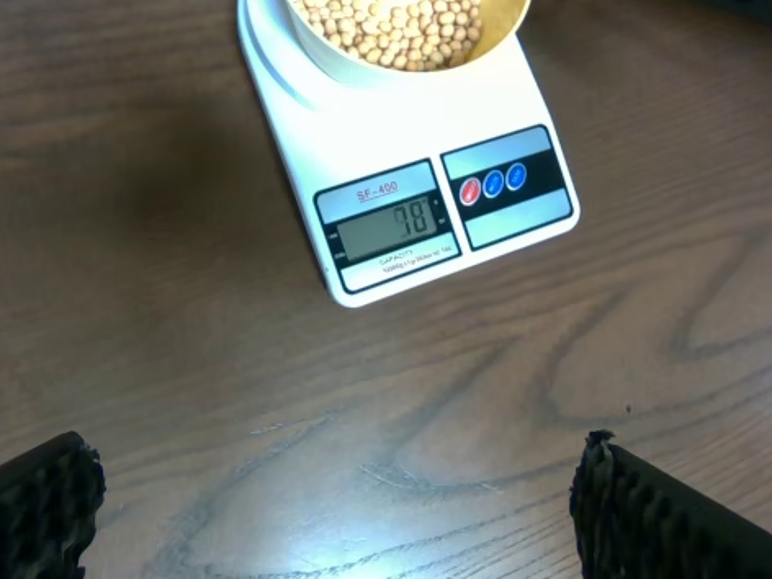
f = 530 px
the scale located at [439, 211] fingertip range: 20.7 cm
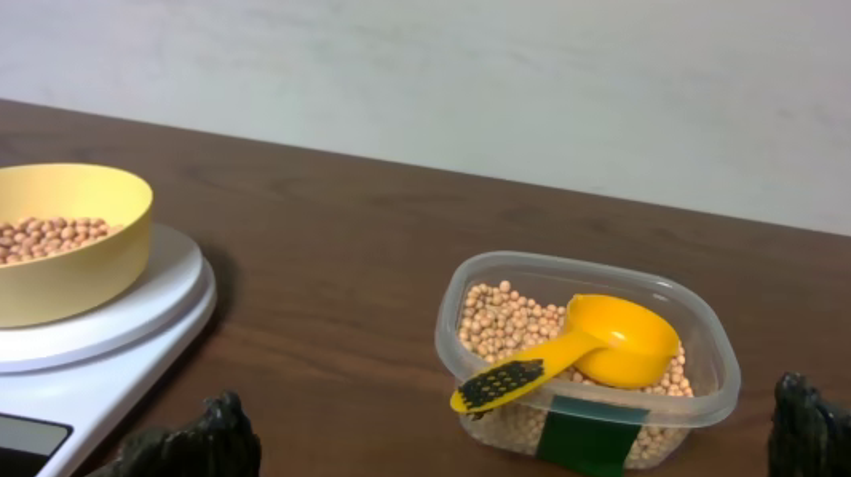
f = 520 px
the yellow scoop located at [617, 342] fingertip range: 20.2 cm
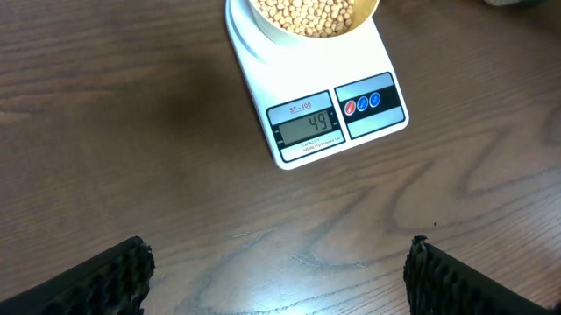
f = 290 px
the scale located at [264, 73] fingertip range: 21.2 cm
